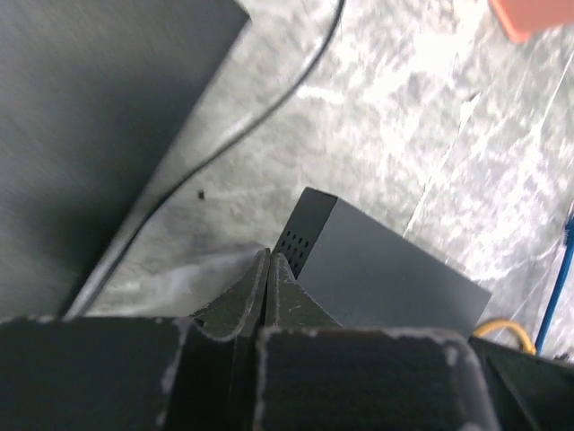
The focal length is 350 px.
**which is nearer, the spot at x=405, y=106 or the spot at x=508, y=236**
the spot at x=405, y=106

**What depth does the camera see the spot at x=486, y=225 at? Give it in cm.**
about 25.4 cm

**Depth reading at the spot at x=572, y=268? Give it in cm.**
about 35.2 cm

**Which one is more in the foreground, the spot at x=267, y=92 or the spot at x=179, y=111?**
the spot at x=179, y=111

**How far off is the spot at x=486, y=225 from the spot at x=49, y=126? Give it in cm.**
about 26.7 cm

**Let me know the depth of the spot at x=49, y=126. Give it in cm.**
about 8.1 cm

